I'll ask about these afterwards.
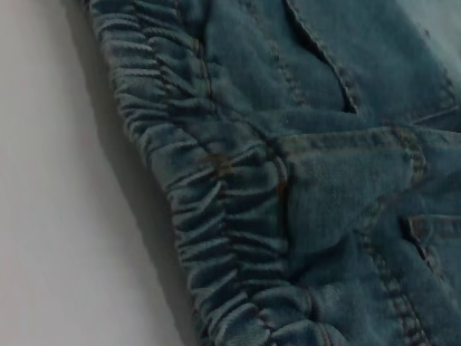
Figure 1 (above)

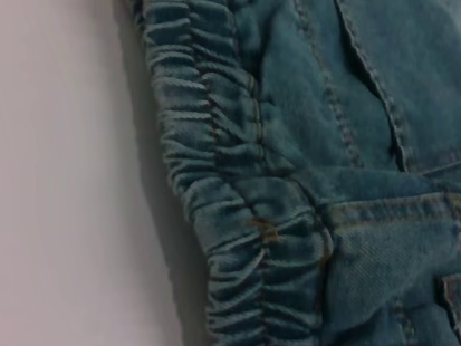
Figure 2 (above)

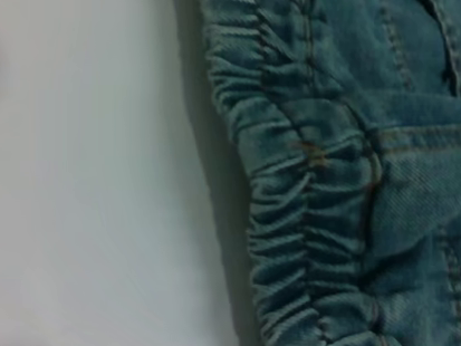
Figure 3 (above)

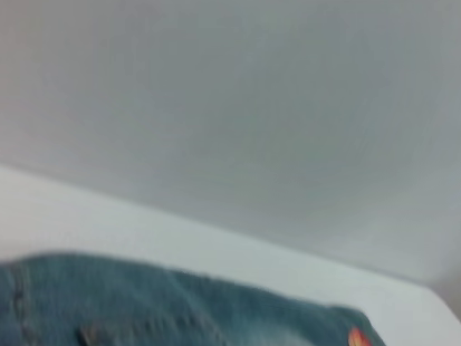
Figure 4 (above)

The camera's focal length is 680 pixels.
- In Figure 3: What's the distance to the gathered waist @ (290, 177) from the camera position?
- Roughly 24.0 cm from the viewpoint.
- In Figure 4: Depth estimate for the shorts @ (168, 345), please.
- Roughly 45.4 cm.
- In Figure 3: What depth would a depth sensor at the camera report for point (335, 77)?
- Somewhere near 28.2 cm.
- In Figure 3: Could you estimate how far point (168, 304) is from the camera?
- 23.5 cm or so.
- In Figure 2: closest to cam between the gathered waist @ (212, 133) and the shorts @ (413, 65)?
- The gathered waist, it seems.
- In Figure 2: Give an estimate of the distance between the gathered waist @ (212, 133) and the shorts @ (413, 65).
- Approximately 18.7 cm.
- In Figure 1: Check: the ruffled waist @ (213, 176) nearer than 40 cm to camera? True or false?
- True.
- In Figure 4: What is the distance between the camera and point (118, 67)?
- Approximately 44.7 cm.
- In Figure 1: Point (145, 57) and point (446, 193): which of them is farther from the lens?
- Point (446, 193), it's more distant.
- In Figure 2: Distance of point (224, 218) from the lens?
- 25.3 cm from the camera.
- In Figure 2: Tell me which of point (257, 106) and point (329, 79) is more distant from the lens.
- Point (329, 79), I'd say.
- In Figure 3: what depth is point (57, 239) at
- Estimated at 21.7 cm.
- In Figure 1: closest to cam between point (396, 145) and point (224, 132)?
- Looks like point (224, 132).
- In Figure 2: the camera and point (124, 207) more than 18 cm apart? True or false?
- True.
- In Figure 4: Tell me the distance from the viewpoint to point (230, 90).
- It's roughly 50.4 cm from the lens.
